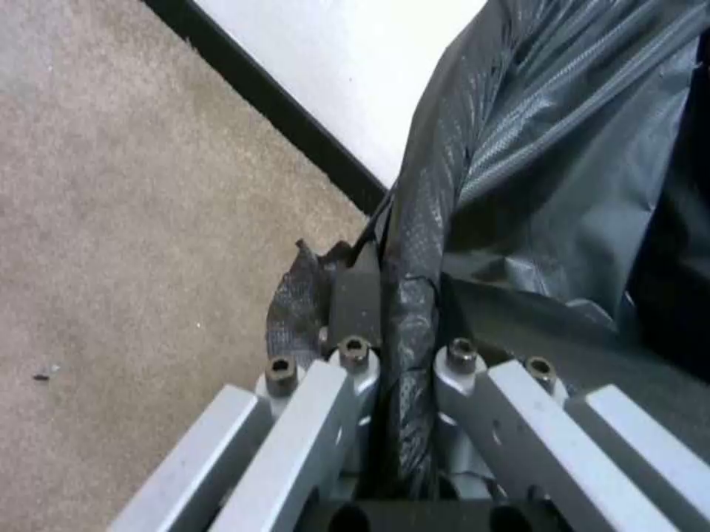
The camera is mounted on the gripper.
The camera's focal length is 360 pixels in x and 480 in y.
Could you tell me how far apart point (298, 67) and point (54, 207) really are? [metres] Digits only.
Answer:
0.337
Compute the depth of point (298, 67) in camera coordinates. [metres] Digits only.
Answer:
0.542
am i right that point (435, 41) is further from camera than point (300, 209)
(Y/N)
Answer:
N
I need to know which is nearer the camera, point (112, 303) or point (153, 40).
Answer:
point (112, 303)
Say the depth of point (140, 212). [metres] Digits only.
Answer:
0.419
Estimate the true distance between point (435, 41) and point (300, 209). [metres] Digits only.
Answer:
0.257
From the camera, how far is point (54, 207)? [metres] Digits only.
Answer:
0.373
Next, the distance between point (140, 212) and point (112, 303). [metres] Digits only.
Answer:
0.091
